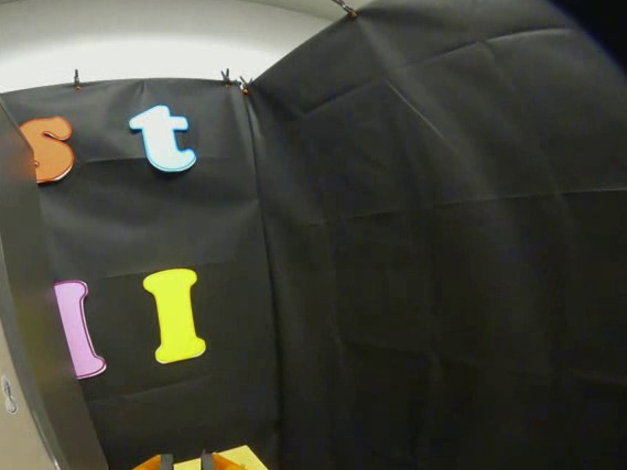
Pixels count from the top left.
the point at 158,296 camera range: 34 in
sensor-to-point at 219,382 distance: 37 in
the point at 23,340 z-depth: 11 in
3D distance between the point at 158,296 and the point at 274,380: 19 in
